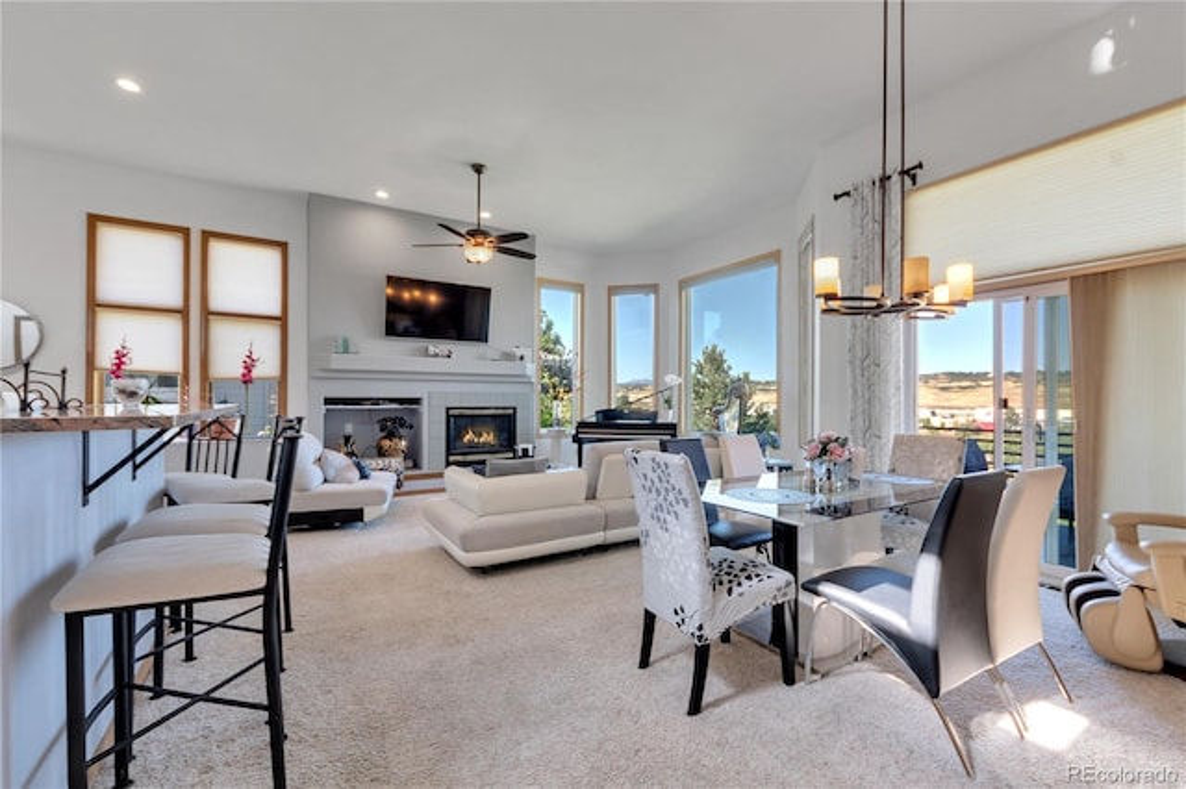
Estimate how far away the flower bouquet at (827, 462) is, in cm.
274.2
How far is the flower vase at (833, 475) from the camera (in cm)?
280.5
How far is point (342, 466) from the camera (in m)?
4.621
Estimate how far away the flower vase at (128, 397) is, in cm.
212.5
